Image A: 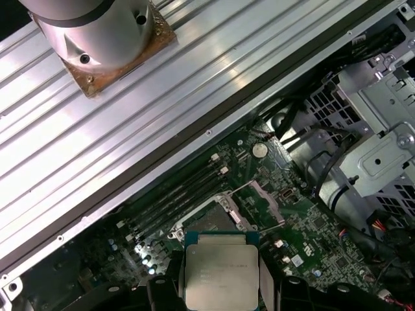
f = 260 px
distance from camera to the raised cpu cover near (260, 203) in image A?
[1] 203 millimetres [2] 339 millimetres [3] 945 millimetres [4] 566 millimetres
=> [2] 339 millimetres
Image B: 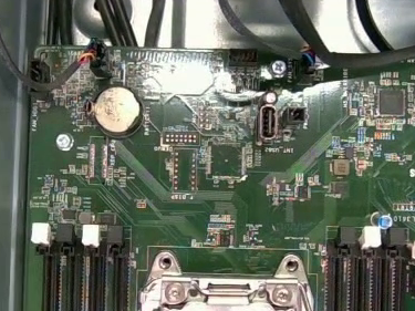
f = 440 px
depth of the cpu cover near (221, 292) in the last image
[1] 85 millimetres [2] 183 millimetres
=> [2] 183 millimetres
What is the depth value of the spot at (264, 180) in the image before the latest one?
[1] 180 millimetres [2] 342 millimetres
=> [2] 342 millimetres
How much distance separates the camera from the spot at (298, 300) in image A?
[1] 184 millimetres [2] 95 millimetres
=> [2] 95 millimetres
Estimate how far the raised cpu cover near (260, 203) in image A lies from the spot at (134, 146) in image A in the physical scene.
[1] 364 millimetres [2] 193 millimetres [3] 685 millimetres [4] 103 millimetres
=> [2] 193 millimetres
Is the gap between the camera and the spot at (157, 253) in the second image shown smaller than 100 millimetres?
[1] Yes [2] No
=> [2] No
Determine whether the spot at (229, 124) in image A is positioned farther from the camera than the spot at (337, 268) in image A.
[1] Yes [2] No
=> [2] No
